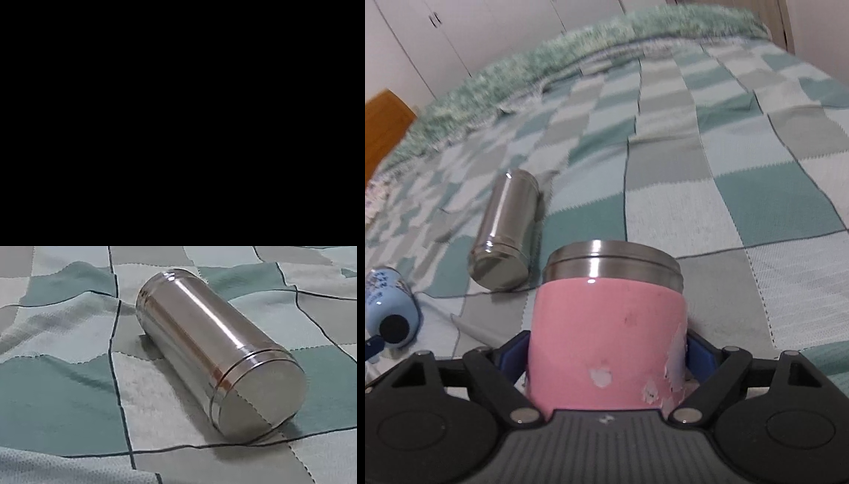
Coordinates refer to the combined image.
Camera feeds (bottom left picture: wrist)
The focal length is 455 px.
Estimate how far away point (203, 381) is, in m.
0.279
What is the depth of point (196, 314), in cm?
31.1
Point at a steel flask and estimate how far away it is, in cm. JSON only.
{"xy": [219, 357], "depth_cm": 27.4}
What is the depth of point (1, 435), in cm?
27.2
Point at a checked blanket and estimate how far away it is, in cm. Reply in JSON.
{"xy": [71, 269], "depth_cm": 49.8}
